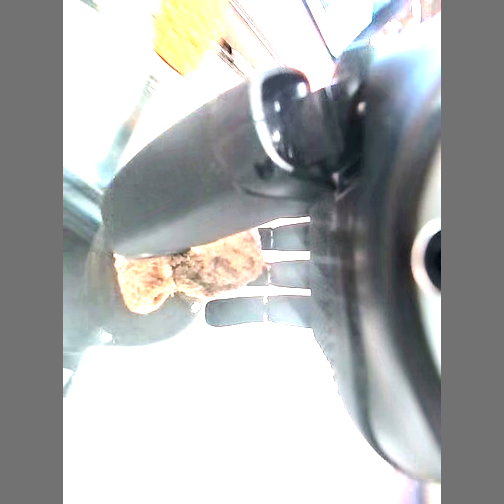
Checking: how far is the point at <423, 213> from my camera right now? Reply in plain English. The distance from the camera to the point at <423, 213> is 4.1 cm.
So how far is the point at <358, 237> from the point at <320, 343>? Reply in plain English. Taking depth into account, the point at <358, 237> and the point at <320, 343> are 3.7 cm apart.
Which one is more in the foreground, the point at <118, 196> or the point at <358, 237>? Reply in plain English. Between the point at <118, 196> and the point at <358, 237>, the one more in the foreground is the point at <358, 237>.
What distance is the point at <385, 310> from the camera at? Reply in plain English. The point at <385, 310> has a depth from the camera of 4.6 cm.
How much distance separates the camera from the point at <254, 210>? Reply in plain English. The camera is separated from the point at <254, 210> by 6.1 cm.
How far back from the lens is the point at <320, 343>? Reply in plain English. The distance from the camera to the point at <320, 343> comes out to 7.1 cm.
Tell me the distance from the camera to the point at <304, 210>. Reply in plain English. The distance between the lens and the point at <304, 210> is 6.2 cm.
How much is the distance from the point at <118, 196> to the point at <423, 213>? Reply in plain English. The 3D distance between the point at <118, 196> and the point at <423, 213> comes to 8.3 cm.
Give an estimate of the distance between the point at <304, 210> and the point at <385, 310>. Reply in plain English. The 3D distance between the point at <304, 210> and the point at <385, 310> comes to 3.0 cm.
